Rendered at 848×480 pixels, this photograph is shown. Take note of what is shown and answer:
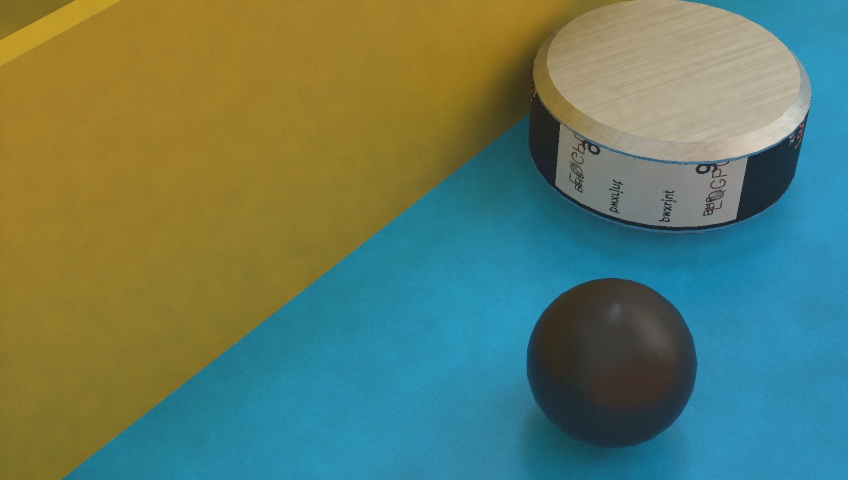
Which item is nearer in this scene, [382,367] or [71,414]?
[71,414]

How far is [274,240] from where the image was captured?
390 mm

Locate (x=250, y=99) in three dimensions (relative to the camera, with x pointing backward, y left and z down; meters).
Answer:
(-0.355, 0.043, -0.035)

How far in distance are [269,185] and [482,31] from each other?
0.305 feet

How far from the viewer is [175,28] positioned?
0.32 metres

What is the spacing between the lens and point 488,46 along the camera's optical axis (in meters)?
0.44

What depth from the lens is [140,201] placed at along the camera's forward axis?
33.8 cm

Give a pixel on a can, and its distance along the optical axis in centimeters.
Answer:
[667,116], 41.8 centimeters

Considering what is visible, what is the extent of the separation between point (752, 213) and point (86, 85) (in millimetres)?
212

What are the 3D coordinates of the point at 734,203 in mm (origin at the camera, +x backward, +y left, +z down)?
(-422, -92, -11)

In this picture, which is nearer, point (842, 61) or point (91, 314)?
point (91, 314)

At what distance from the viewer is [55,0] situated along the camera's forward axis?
0.52m

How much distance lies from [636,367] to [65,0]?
285mm

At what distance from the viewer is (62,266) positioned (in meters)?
0.33

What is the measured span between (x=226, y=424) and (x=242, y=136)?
0.08 m

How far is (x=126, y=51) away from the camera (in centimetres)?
31.3

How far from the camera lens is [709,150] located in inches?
16.09
